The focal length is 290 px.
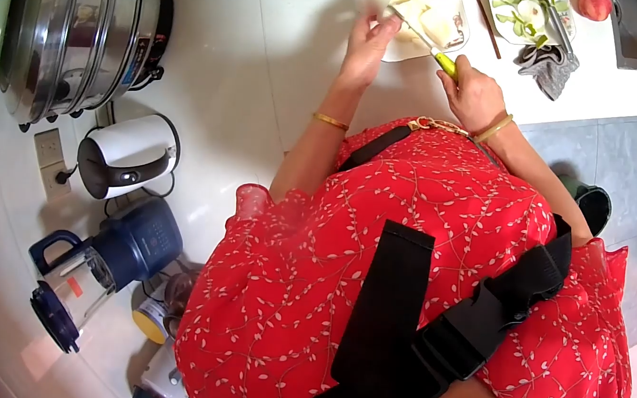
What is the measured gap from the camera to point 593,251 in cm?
20.1

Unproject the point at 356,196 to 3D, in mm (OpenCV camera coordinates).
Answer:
(26, -2, 202)

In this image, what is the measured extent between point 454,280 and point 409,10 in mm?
460

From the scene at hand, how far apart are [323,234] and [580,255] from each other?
0.878 feet

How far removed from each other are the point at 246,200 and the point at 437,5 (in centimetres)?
43.9

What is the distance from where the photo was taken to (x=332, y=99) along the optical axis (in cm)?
36.9

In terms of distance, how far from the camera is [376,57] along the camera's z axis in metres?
0.352

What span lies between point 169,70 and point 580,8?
0.945 metres

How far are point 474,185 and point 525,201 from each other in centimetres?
4.3

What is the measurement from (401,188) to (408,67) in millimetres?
381

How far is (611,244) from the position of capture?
116.7 cm

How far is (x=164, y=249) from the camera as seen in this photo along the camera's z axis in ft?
2.274

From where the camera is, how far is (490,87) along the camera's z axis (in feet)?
1.018

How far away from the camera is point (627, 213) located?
1068 millimetres

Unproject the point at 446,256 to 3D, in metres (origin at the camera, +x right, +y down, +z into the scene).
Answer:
(0.076, 0.037, 0.164)

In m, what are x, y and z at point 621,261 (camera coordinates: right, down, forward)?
(0.305, 0.082, 0.175)

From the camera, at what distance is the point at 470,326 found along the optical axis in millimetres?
128

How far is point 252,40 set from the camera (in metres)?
0.525
